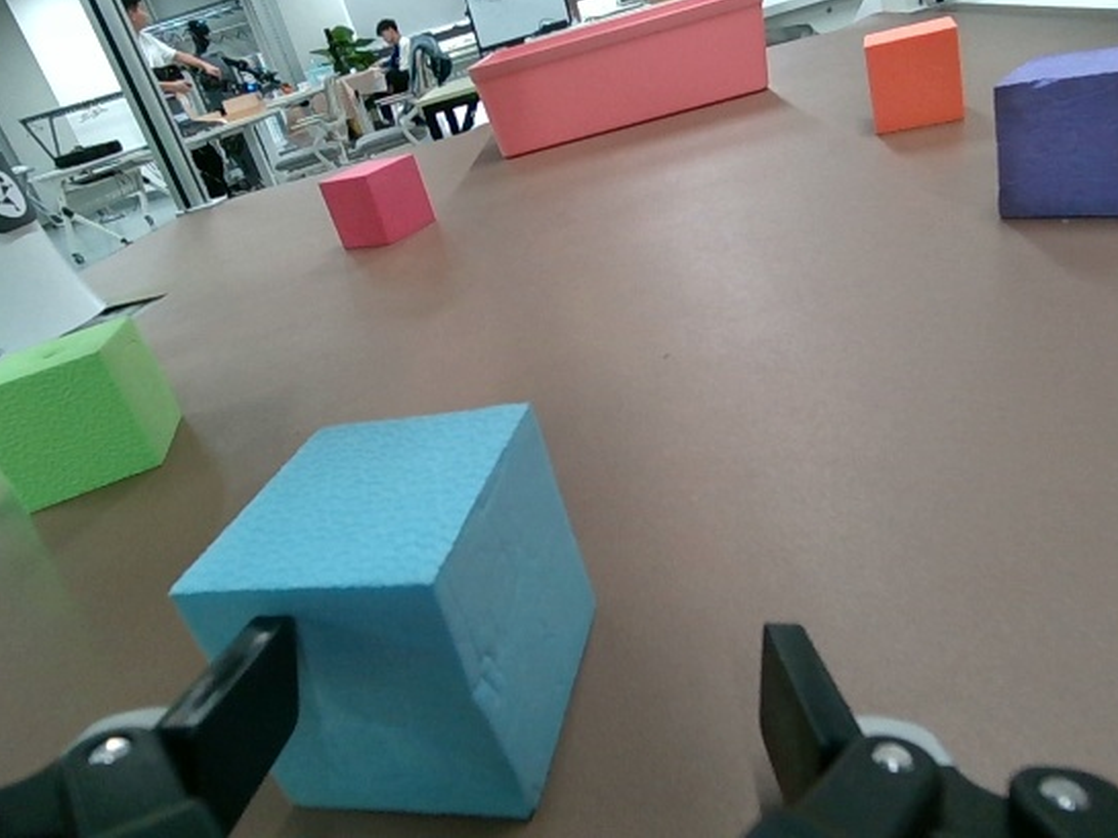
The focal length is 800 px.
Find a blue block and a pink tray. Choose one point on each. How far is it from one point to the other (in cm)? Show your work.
Blue block: pixel (1086, 119), depth ≈ 32.8 cm
Pink tray: pixel (686, 54), depth ≈ 85.5 cm
Offset in the image plane ≈ 24.5 cm
Depth offset = 85.5 - 32.8 = 52.7 cm
Distance = √(offset in the image plane² + depth offset²) = √(24.5² + 52.7²) = 58.1 cm
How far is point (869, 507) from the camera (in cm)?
21.6
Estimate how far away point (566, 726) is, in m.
0.176
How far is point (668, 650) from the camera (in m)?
0.189
